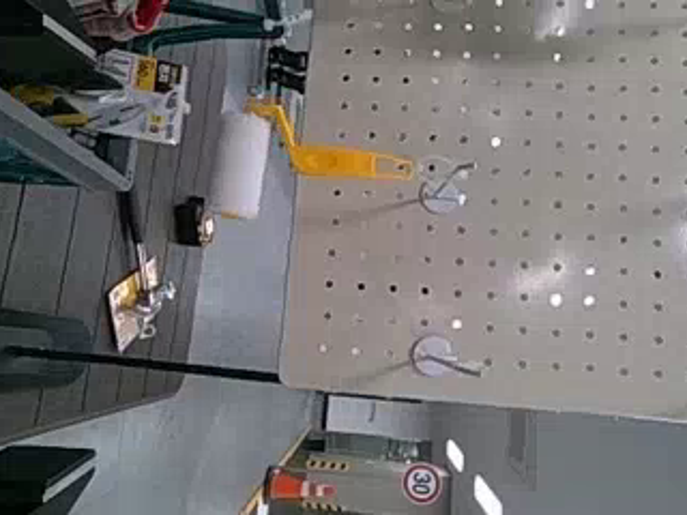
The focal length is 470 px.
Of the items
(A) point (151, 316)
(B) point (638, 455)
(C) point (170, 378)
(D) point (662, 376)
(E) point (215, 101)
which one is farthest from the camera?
(B) point (638, 455)

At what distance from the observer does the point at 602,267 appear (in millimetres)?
415

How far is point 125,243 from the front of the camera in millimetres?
655

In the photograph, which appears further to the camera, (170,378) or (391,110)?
(170,378)

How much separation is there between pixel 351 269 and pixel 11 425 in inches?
15.06

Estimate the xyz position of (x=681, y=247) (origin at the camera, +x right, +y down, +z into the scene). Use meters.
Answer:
(0.299, -0.009, 0.414)

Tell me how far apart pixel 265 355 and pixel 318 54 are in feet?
5.135

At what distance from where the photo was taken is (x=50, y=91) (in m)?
0.345

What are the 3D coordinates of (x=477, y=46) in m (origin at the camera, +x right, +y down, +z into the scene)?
(0.130, -0.206, 0.454)

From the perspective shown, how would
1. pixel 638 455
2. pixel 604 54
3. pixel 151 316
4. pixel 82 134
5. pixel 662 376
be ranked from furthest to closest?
pixel 638 455 > pixel 151 316 > pixel 604 54 > pixel 662 376 > pixel 82 134

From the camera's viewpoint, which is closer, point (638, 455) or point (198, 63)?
point (198, 63)

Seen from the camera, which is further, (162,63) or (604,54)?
(604,54)

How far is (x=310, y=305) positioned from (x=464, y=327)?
139mm

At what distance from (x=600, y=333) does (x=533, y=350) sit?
2.35 inches

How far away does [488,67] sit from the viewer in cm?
45.0

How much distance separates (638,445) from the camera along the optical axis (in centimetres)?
263.1

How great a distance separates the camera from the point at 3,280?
443 millimetres

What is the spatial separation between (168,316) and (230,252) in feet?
2.372

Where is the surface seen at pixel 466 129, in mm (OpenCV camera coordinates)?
(116, -121, 441)

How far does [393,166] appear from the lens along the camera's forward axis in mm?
439

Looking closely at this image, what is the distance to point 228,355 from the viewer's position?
59.93 inches

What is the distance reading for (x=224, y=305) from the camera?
1470 mm

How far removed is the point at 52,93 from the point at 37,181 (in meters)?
0.069
